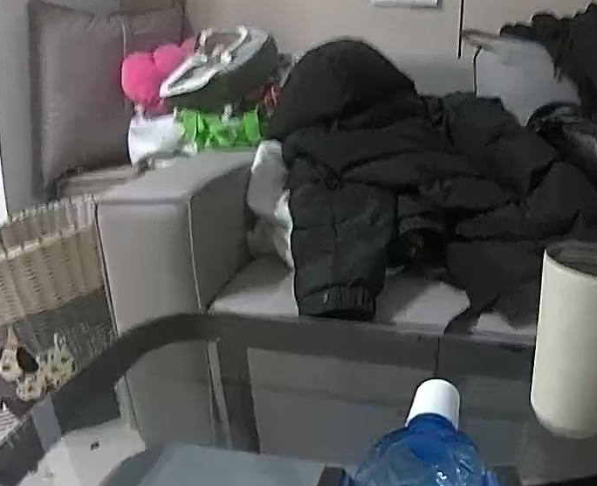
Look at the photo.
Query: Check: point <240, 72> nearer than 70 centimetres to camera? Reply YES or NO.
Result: NO.
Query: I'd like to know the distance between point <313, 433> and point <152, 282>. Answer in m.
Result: 0.501 metres.
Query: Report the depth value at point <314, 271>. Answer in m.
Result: 0.780 metres.
